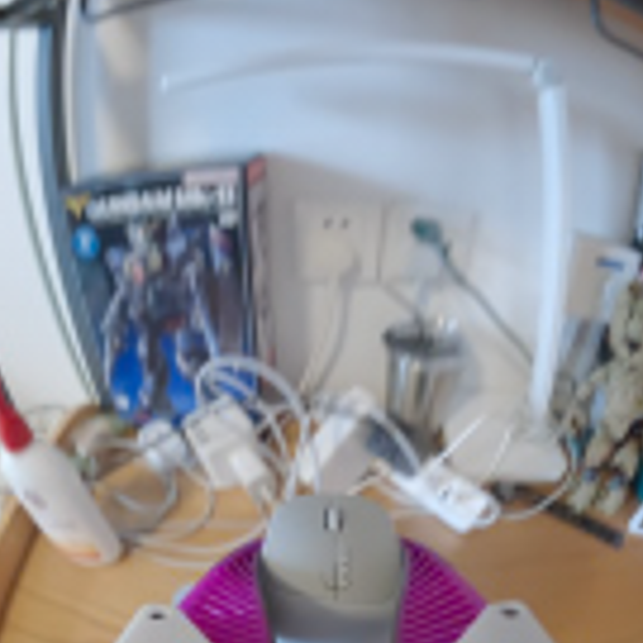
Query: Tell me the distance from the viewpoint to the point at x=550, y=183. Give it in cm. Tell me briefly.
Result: About 31.5 centimeters from the camera.
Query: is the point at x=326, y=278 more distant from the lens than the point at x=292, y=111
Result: yes
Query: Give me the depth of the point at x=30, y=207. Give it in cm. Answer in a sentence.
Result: I'd say 39.7 centimeters.
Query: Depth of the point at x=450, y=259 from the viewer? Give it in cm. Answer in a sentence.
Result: The depth is 42.3 centimeters.
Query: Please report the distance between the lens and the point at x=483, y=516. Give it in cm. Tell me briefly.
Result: Around 32.5 centimeters.
